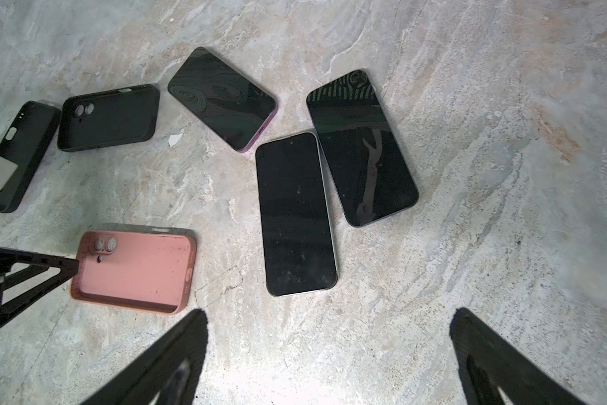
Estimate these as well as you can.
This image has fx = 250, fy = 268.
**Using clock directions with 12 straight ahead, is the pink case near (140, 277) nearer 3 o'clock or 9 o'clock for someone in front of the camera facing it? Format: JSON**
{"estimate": "3 o'clock"}

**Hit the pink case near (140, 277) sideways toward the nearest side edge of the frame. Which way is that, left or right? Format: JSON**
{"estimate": "left"}

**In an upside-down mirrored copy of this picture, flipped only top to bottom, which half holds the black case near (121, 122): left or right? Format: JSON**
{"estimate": "left"}

